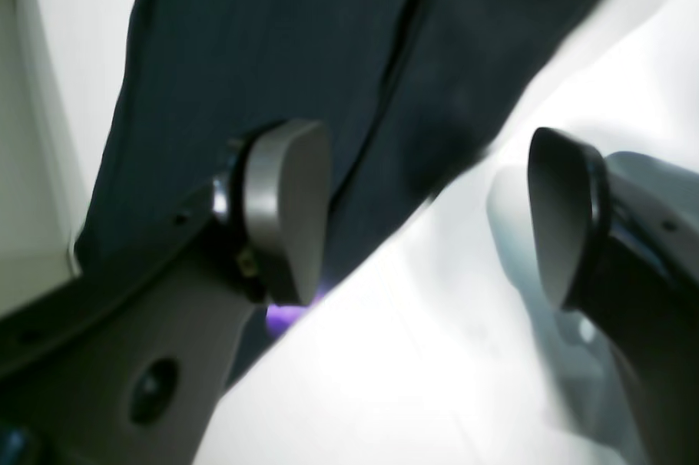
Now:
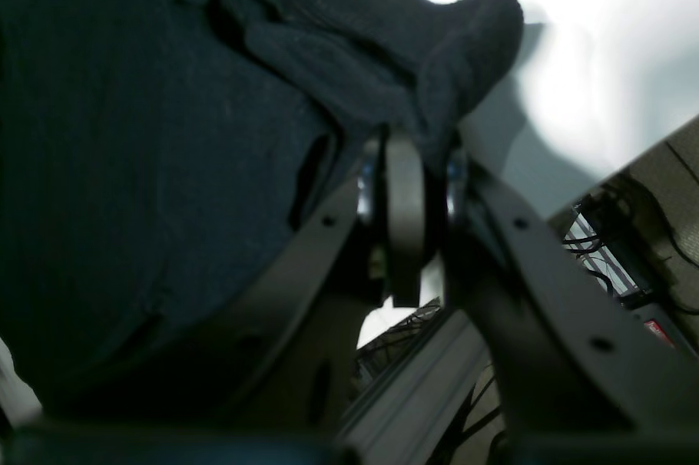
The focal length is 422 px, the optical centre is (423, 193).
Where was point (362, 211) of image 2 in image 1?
on the gripper
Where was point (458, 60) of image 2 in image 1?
moved
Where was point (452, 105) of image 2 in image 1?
moved
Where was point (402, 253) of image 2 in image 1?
on the gripper
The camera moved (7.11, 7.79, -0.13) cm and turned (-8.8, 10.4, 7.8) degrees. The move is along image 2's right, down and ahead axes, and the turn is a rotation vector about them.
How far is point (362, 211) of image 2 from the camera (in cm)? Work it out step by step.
In image 1: it moves with the camera, so can't triangulate
Depth by eye ≈ 8.9 cm
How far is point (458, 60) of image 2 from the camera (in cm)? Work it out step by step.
In image 1: it moved, so can't triangulate
Depth by eye ≈ 10.3 cm
